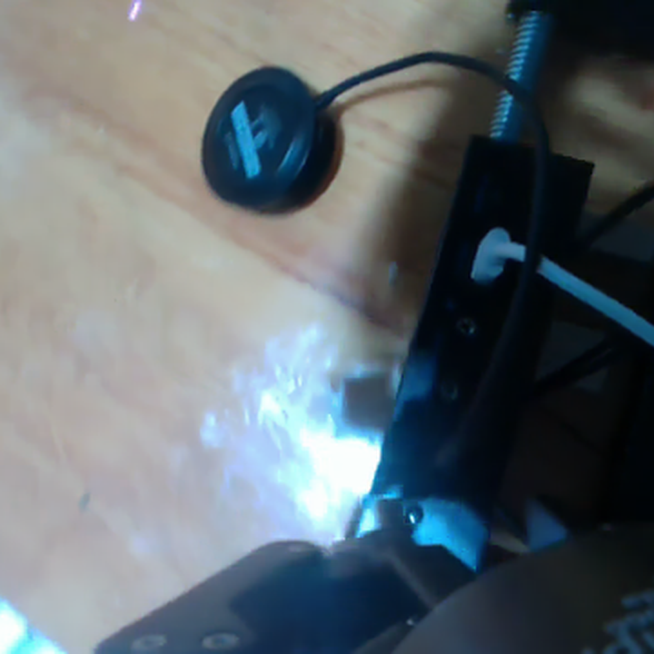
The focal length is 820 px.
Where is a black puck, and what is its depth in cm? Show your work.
Pixel: (269, 137)
Endpoints: (250, 207), (294, 74)
Size in the image = √((294 − 250)² + (207 − 74)²) = 140 px
Actual size ≈ 5.6 cm
Distance = focal length × actual size / size in the image = 820 × 5.6 / 140 = 32.8 cm
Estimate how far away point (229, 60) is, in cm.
36.7
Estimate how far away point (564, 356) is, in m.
0.34
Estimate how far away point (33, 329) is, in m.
0.37
